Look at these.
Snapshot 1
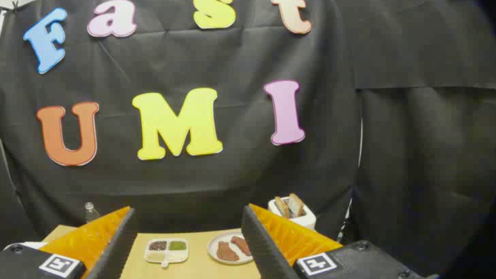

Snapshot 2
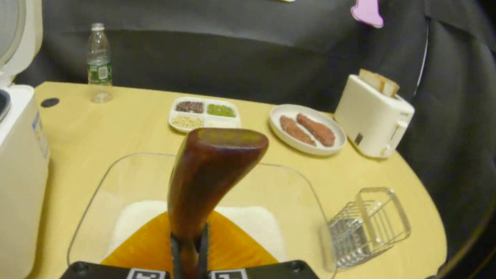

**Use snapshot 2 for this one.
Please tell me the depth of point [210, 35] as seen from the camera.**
Roughly 55.3 cm.

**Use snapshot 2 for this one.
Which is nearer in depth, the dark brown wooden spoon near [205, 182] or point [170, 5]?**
The dark brown wooden spoon near [205, 182].

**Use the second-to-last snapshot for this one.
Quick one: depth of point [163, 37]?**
Roughly 76.2 cm.

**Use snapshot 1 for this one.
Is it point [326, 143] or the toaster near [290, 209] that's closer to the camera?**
The toaster near [290, 209].

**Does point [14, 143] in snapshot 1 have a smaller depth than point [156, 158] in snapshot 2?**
No.

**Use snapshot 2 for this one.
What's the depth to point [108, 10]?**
Roughly 42.2 cm.

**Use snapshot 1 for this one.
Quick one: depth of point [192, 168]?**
Roughly 85.3 cm.

